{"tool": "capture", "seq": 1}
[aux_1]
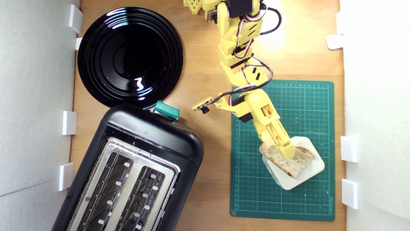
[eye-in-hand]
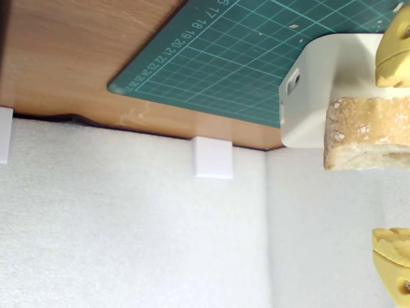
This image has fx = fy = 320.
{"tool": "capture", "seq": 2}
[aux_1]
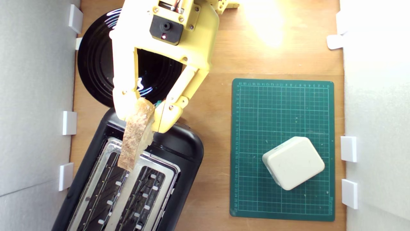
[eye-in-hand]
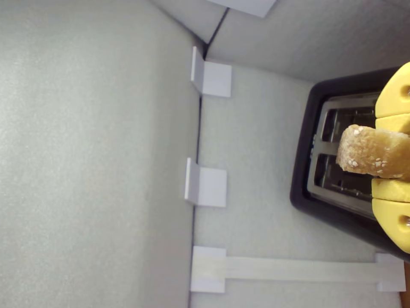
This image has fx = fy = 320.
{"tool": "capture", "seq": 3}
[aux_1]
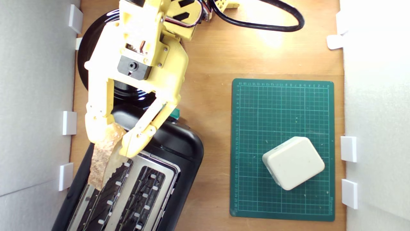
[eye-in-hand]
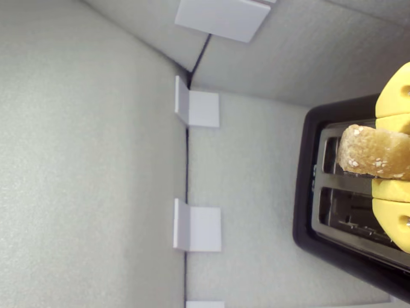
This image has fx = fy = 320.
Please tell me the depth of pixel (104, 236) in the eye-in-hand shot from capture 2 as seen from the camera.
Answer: 37.9 centimeters.
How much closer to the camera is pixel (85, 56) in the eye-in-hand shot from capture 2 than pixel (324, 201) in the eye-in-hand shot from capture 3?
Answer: 6.5 centimeters.
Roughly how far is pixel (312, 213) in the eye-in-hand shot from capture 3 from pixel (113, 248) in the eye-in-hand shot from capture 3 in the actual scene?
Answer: 30.0 centimeters.
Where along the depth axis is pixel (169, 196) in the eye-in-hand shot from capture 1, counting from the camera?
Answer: 49.3 centimeters.
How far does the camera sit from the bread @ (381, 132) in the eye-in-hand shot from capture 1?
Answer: 18.4 centimeters.
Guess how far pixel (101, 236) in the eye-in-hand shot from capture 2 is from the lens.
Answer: 37.6 centimeters.
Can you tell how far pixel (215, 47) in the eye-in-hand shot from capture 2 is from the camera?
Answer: 65.7 centimeters.
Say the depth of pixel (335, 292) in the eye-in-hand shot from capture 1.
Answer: 47.9 centimeters.
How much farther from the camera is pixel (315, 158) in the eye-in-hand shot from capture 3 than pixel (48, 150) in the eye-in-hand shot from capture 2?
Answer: 14.9 centimeters.
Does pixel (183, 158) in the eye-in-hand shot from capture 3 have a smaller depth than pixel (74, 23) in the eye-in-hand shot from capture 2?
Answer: Nope.
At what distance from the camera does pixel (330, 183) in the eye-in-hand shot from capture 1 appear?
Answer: 51.2 centimeters.
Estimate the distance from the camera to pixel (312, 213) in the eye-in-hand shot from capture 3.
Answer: 48.8 centimeters.
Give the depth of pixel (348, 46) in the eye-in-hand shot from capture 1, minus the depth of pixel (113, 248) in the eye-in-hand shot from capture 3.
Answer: -12.7 centimeters.
